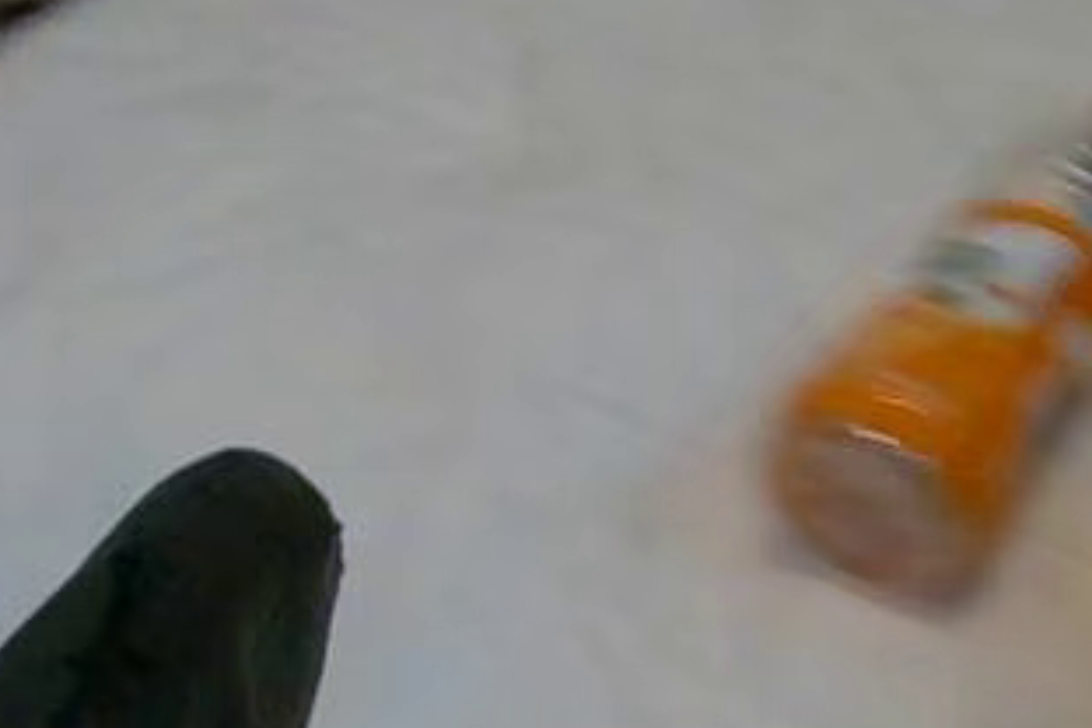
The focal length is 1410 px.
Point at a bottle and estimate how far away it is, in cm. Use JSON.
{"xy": [908, 442], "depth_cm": 31.9}
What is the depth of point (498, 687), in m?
0.34
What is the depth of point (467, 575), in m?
0.36
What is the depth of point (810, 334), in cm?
42.0
